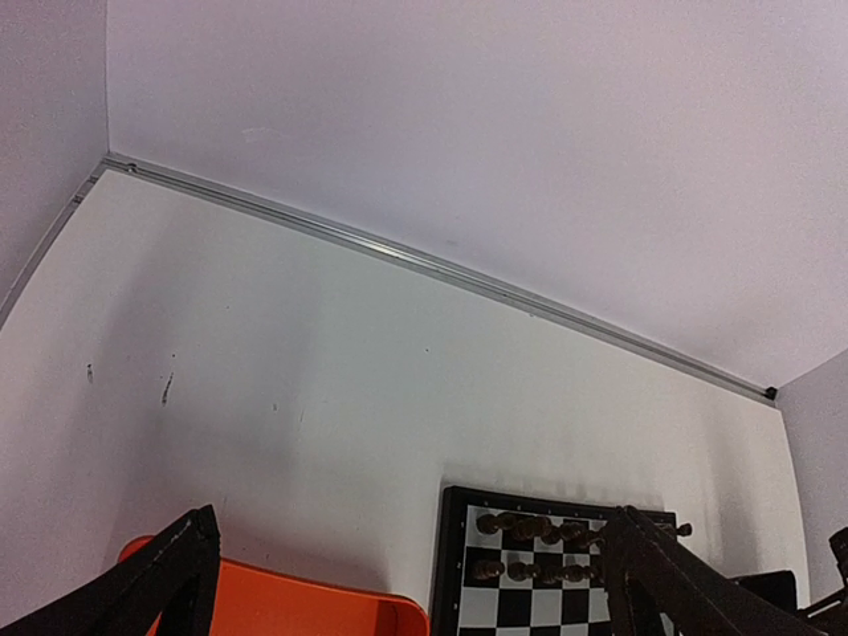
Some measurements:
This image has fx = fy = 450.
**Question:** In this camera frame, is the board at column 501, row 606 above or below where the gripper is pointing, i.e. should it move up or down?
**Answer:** down

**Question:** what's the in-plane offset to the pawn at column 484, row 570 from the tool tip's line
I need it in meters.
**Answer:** right: 0.05 m, down: 0.20 m

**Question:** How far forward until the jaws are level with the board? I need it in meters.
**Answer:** ~0.10 m

